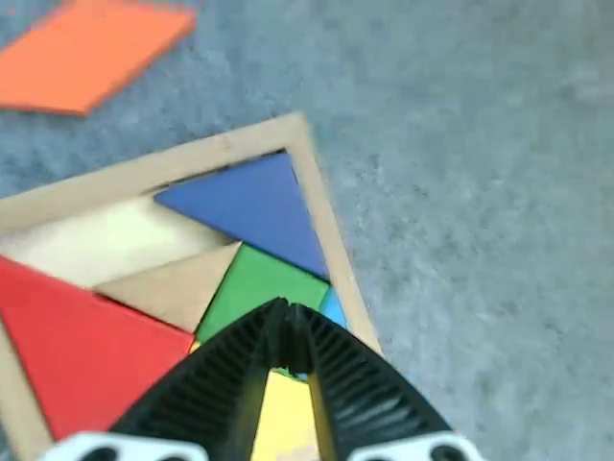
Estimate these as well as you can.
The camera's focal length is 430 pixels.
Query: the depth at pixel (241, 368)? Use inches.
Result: Approx. 3.8 in
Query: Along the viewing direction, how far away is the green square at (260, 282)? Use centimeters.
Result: Approx. 15.7 cm
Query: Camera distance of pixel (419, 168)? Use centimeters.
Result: Approx. 18.6 cm
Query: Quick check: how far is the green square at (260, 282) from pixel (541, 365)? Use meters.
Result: Approx. 0.141 m
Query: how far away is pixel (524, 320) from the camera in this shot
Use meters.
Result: Approx. 0.202 m
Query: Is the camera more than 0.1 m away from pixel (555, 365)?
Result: Yes
